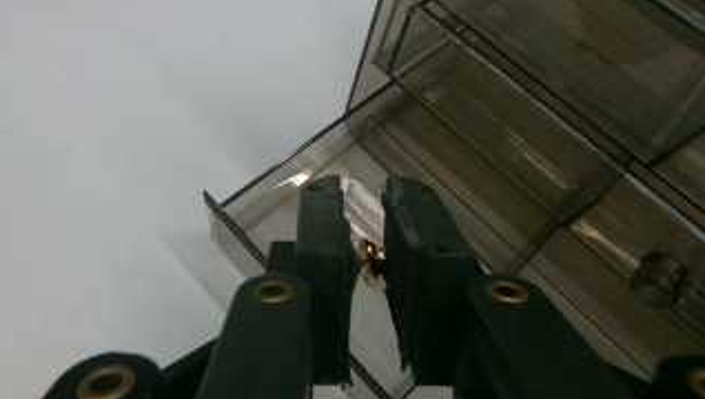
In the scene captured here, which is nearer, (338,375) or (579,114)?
(338,375)

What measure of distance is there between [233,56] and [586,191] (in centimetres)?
14.4

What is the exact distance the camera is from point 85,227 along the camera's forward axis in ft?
0.50

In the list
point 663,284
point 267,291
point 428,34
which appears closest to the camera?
point 267,291

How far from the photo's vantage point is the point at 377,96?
16.6cm

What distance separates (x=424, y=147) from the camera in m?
0.19

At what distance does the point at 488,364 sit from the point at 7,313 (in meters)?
0.14

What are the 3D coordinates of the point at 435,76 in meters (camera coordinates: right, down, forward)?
(0.025, -0.038, 0.149)

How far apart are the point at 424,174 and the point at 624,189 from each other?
76mm

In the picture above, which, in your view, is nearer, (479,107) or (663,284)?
(663,284)

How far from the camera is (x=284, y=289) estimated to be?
0.236ft

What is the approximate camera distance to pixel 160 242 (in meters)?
0.16

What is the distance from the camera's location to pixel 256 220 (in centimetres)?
16.6

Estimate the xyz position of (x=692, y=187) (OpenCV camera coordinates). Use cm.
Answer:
(7.5, -0.3, 11.1)

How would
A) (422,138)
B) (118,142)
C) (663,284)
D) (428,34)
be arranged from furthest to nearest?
(422,138) > (118,142) > (428,34) > (663,284)

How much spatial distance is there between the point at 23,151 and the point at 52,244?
0.128 ft

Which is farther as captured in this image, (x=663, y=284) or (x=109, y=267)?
(x=109, y=267)

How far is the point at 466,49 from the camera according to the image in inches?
5.32

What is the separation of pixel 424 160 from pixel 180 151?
0.09 metres

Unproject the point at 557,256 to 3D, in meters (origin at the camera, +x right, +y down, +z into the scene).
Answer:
(0.073, 0.020, 0.178)

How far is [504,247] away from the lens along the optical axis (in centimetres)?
17.7

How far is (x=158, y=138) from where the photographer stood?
0.17m

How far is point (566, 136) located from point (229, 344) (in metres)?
0.10
